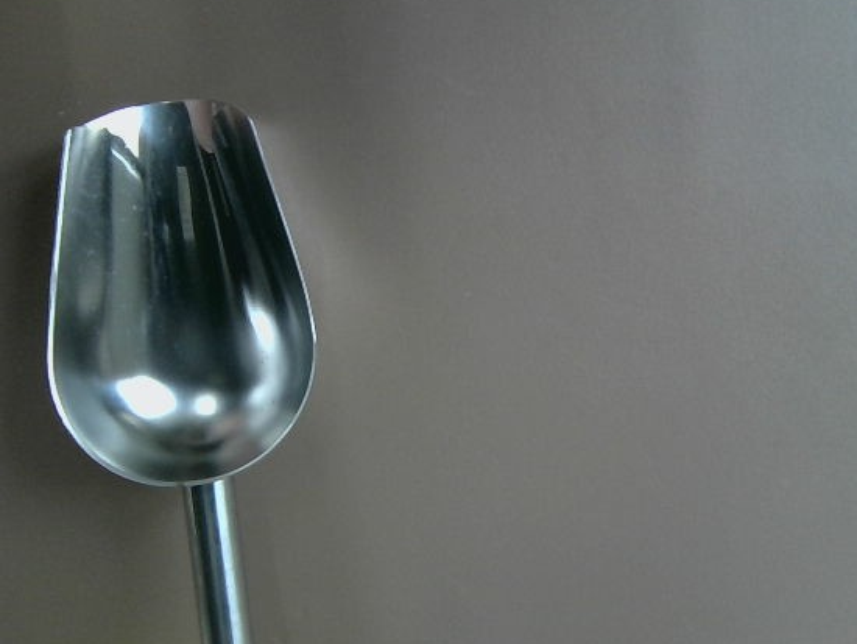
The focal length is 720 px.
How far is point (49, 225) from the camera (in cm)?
29.1
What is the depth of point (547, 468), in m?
0.326
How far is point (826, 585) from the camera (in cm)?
34.7
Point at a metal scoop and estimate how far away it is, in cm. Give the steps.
Location: (181, 332)
Endpoints: (52, 393), (303, 403)
Apparent size = sqrt((303 - 52)^2 + (403 - 393)^2) = 251 px
Physical size ≈ 8.9 cm
Depth = focal length * physical size / apparent size = 720 * 8.9 / 251 = 25.5 cm
